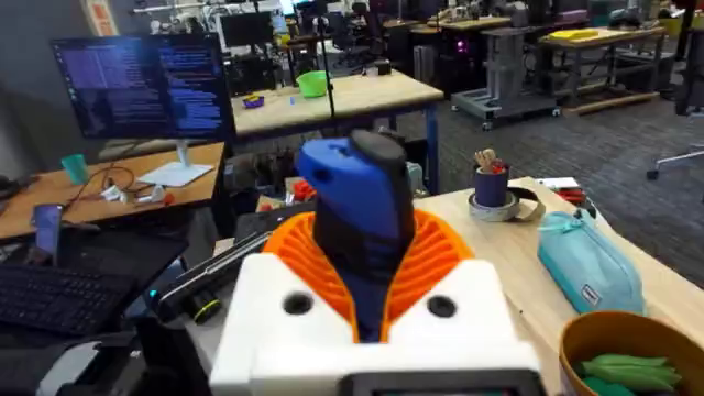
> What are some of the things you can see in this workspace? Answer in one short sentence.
I can see a monitor, a keyboard, a phone, a roll of tape, a light blue pouch, a bucket, and several desks.
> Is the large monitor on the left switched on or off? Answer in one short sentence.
The monitor is switched on and showing lines of text on a dark screen.
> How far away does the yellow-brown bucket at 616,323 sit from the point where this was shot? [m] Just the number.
0.466
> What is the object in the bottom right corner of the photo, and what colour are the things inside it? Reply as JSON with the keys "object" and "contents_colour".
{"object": "yellow-brown bucket", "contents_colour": "green"}
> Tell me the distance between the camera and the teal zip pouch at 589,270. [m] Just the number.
0.578
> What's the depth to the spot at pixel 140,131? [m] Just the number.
1.255
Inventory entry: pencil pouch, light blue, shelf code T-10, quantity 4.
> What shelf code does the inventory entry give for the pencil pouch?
Shelf code T-10
